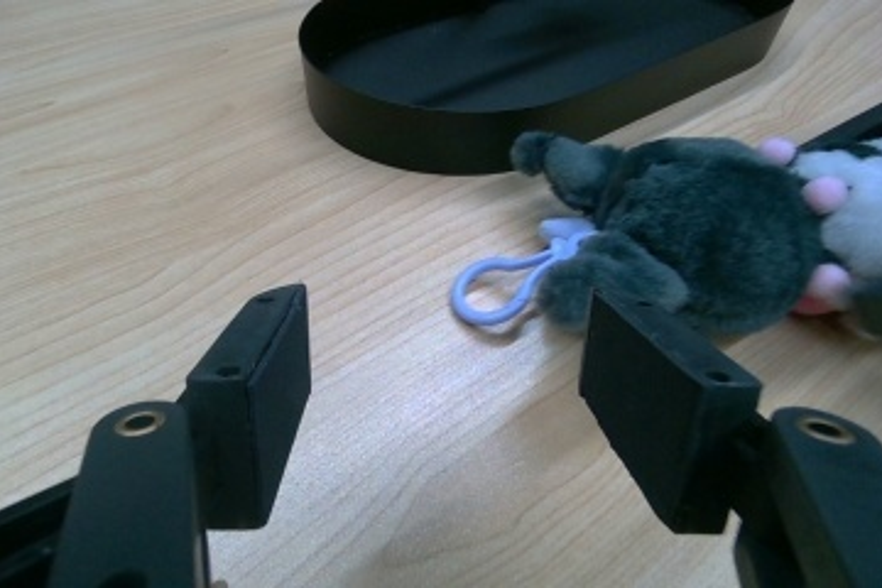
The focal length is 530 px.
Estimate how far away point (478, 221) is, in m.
0.211
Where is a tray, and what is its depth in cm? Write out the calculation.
Pixel: (437, 77)
Opposite edges: (307, 86), (706, 86)
Size in pixels = 706 − 307 = 399 px
Physical size ≈ 20.1 cm
Distance = focal length × physical size / size in pixels = 530 × 20.1 / 399 = 26.7 cm
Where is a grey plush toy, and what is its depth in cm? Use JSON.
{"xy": [704, 246], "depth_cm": 14.5}
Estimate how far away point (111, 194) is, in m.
0.225
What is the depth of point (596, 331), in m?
0.096
